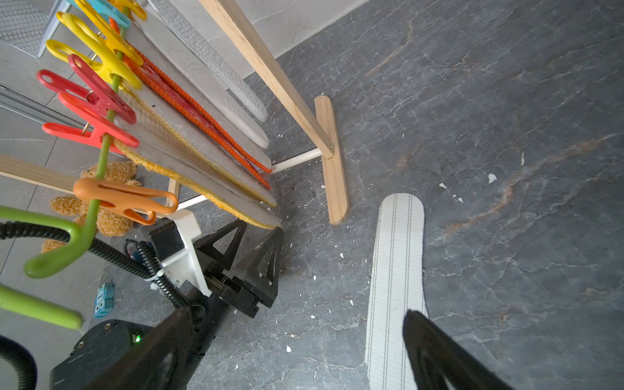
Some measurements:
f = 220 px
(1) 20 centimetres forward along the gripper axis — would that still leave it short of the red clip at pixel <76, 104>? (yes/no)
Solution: No
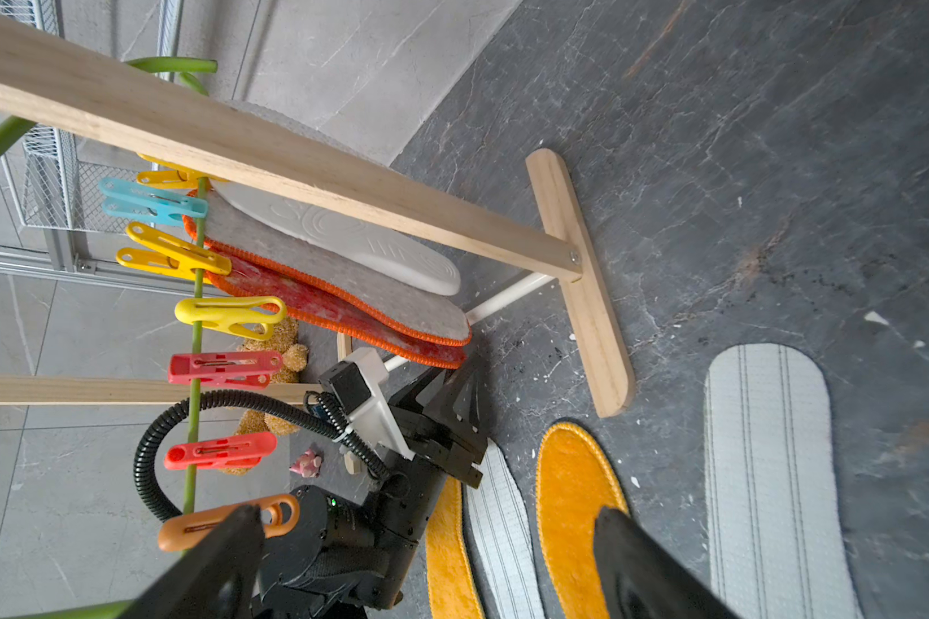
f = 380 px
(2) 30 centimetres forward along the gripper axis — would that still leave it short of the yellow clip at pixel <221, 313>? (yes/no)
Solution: No
